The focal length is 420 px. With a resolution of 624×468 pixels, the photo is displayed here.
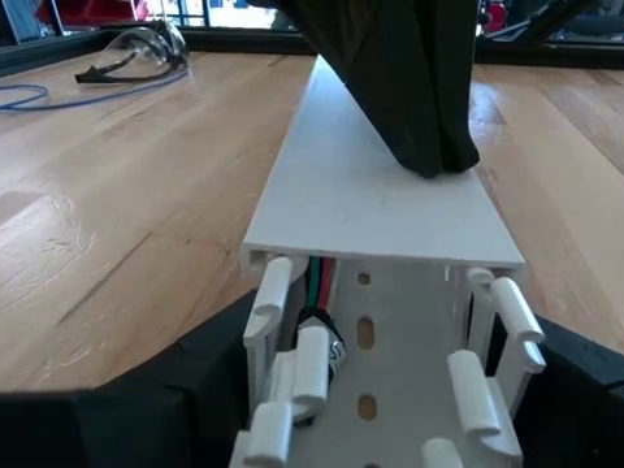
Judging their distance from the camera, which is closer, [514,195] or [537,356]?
[537,356]

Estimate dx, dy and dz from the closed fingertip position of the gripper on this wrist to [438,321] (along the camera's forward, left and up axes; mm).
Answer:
(16, -22, -6)

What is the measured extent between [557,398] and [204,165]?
203mm

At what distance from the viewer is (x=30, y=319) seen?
5.19 inches

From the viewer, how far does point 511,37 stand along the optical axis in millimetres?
436

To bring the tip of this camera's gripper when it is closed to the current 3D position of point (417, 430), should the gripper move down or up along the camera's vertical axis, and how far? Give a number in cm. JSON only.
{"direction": "down", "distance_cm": 2.6}

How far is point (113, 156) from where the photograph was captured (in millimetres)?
244

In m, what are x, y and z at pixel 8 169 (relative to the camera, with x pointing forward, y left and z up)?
(0.232, 0.162, 0.034)

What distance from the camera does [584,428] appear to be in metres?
0.06

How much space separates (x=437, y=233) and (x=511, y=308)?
0.083 ft

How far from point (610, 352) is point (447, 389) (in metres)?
0.04

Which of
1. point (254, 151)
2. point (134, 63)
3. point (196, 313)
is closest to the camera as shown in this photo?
point (196, 313)

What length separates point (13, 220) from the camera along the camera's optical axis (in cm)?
18.5

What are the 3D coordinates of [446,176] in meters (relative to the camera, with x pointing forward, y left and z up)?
(0.121, -0.039, 0.017)

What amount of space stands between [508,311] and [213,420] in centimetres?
5.6

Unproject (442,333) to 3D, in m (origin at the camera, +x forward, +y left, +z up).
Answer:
(0.121, -0.038, -0.029)

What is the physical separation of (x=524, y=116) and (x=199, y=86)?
272 millimetres

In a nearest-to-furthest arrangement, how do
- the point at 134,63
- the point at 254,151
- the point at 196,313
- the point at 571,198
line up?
the point at 196,313, the point at 571,198, the point at 254,151, the point at 134,63

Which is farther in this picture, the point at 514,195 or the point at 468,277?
the point at 514,195

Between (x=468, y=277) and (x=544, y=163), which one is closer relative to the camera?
(x=468, y=277)

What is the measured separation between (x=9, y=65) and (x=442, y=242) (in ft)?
1.65

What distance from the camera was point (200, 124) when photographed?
291 mm

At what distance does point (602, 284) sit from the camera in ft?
0.46

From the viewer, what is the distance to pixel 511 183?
20.7 centimetres

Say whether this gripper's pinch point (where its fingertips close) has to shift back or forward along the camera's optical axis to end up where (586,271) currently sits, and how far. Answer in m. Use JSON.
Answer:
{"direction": "forward", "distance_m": 0.037}

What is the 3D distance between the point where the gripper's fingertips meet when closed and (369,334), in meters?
0.02

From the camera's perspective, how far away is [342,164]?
128 millimetres
